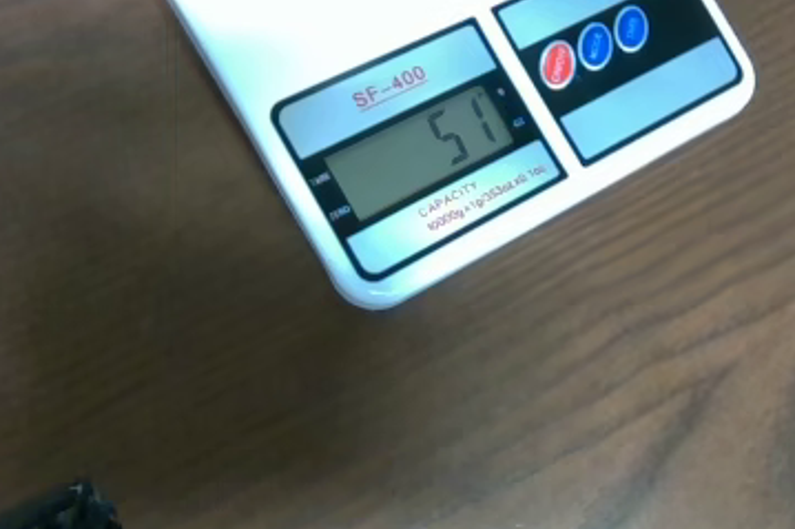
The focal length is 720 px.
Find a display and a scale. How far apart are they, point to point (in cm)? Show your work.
Display: pixel (455, 133), depth ≈ 20.4 cm
Scale: pixel (470, 47), depth ≈ 21.0 cm
Gap in the image plane ≈ 2.7 cm
Depth gap = 21.0 − 20.4 = 0.6 cm
Distance = √(gap in the image plane² + depth gap²) = √(2.7² + 0.6²) = 2.8 cm
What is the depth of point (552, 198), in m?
0.209
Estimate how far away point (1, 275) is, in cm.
18.9
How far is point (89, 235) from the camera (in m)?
0.196
